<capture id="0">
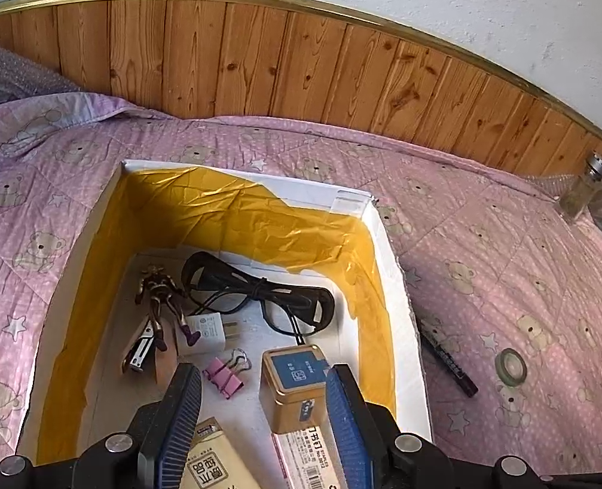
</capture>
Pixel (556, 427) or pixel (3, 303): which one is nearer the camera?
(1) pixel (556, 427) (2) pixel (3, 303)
(2) pixel (3, 303)
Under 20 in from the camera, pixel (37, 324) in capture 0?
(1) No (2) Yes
(2) Yes
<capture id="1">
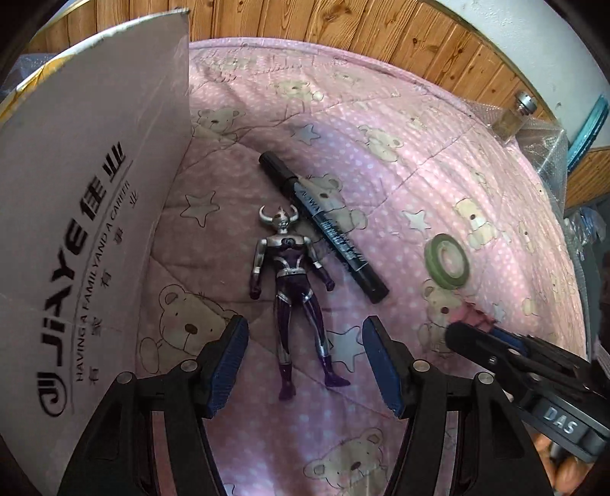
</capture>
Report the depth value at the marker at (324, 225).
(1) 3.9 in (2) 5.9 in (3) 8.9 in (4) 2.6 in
(2) 5.9 in
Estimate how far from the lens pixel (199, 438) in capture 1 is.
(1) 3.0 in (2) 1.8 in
(2) 1.8 in
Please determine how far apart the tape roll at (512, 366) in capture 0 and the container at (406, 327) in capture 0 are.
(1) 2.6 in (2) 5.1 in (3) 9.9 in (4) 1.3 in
(3) 9.9 in
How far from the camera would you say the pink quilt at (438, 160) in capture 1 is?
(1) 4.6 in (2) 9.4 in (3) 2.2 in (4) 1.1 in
(2) 9.4 in
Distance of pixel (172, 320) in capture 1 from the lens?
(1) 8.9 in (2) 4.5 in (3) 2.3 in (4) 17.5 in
(2) 4.5 in
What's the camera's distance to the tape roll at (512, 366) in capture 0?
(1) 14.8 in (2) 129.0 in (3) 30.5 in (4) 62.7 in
(1) 14.8 in
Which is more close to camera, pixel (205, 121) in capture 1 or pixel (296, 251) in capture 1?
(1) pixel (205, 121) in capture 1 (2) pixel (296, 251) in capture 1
(2) pixel (296, 251) in capture 1
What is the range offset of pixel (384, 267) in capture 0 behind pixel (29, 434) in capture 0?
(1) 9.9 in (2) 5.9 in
(2) 5.9 in
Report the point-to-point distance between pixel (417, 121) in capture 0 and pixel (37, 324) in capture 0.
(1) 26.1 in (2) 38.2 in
(1) 26.1 in
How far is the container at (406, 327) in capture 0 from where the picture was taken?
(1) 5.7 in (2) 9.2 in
(2) 9.2 in
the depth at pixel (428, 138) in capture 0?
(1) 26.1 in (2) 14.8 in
(1) 26.1 in
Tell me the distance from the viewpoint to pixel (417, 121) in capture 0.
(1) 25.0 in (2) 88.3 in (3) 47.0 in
(1) 25.0 in
